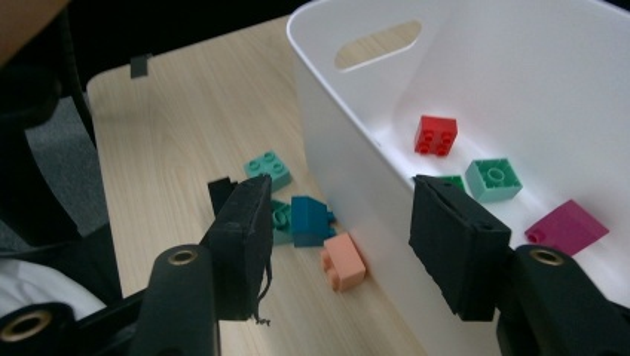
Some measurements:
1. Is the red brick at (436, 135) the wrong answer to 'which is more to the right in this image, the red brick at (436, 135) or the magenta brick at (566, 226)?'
yes
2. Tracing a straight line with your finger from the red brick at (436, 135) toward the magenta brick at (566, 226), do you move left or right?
right
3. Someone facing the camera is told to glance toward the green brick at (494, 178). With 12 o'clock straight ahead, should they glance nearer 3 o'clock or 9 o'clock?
9 o'clock
